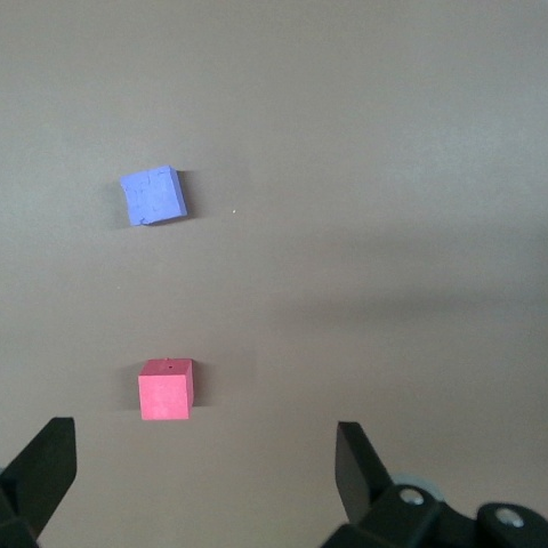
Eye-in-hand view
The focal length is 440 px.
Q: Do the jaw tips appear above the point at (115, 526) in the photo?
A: Yes.
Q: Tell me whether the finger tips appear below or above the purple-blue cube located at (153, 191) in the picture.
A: The finger tips appear below the purple-blue cube located at (153, 191) in the picture.
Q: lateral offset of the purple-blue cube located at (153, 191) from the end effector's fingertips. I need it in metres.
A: Best guess: 0.084 m left.
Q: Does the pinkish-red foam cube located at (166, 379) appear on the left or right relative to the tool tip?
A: I'm going with left.
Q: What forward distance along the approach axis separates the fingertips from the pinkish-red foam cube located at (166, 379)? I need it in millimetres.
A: About 377 mm.
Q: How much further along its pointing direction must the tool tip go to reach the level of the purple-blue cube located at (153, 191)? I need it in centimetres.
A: About 36.2 cm.
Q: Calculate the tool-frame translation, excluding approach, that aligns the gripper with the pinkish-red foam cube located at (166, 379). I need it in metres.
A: It's 0.075 m left and 0.096 m down in the gripper's frame.
